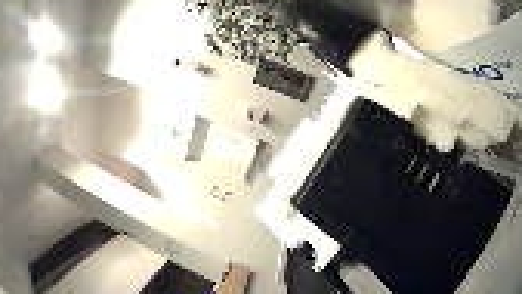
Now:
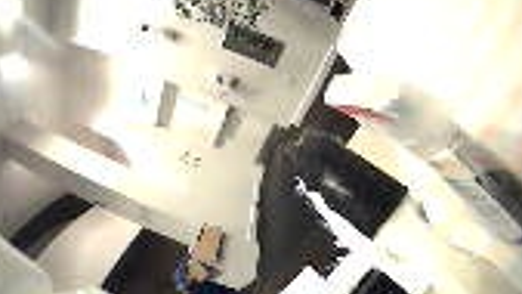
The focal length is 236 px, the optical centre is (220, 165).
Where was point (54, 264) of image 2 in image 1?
[78, 285]
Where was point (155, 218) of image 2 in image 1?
[182, 250]
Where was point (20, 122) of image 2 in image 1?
[51, 147]
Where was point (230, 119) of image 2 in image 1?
[260, 154]
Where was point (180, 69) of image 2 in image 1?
[211, 103]
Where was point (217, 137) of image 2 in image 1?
[247, 173]
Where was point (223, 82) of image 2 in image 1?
[254, 117]
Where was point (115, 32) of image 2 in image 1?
[148, 65]
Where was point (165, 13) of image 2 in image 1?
[197, 49]
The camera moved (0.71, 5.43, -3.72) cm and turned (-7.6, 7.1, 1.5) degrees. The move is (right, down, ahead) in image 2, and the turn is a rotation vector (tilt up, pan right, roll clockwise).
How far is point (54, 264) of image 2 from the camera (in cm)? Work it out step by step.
Match in image 1: (78, 285)
Lens distortion: too large to triangulate
Estimated depth ~ 352.8 cm
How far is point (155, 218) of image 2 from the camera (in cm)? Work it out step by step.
Match in image 1: (182, 250)
Lens distortion: small
With the camera's turn undone = (182, 250) rotated by (7.6, -7.1, -1.5) degrees = (155, 219)
Parallax in y = 219 - 218 = 1 px, too small to triangulate
Estimated depth ~ 315.9 cm
